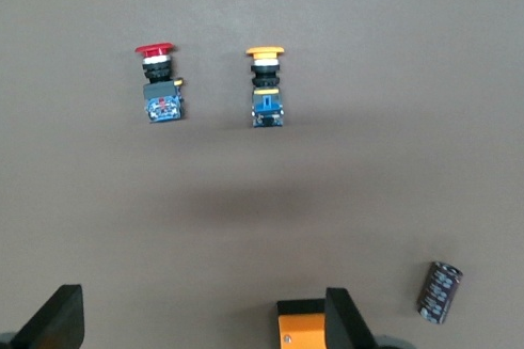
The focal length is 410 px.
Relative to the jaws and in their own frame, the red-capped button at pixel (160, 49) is 6.1 centimetres left, 12.8 centimetres up and 26.2 centimetres forward.
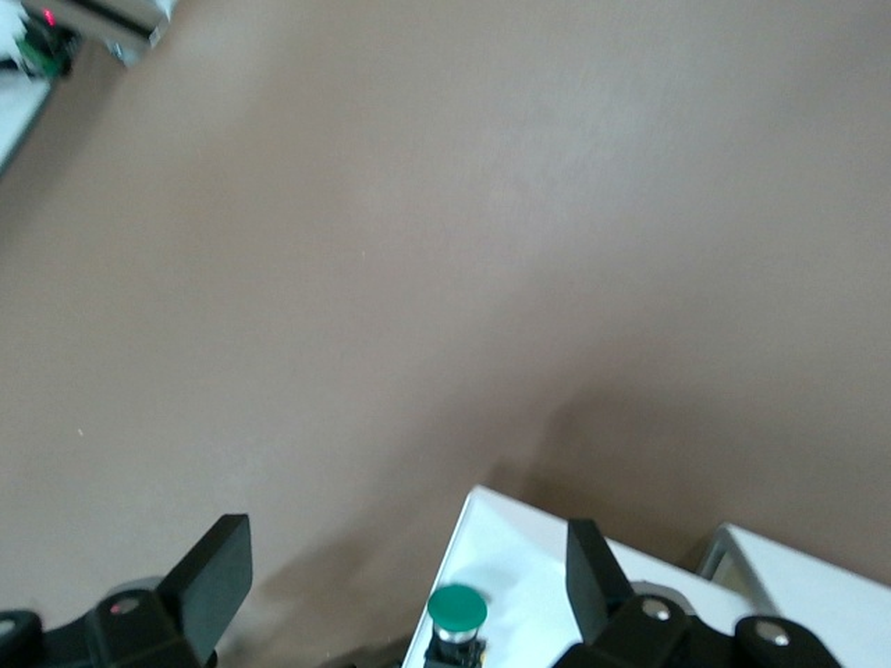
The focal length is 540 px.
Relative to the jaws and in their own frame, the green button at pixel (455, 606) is 1.7 centimetres right, 13.6 centimetres down and 16.9 centimetres forward.
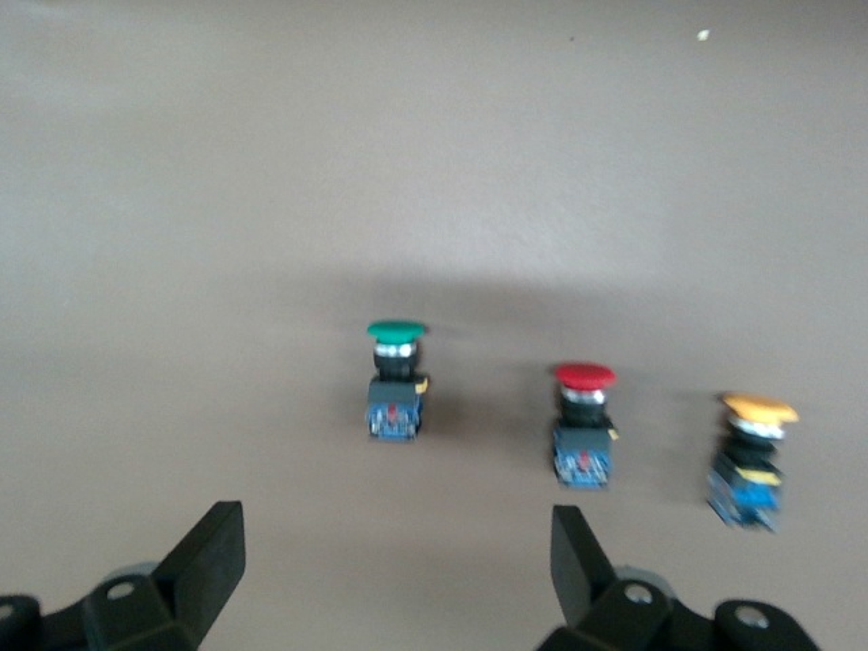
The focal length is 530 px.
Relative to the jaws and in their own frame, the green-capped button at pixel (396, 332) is 1.4 centimetres left, 3.5 centimetres up and 18.7 centimetres forward.
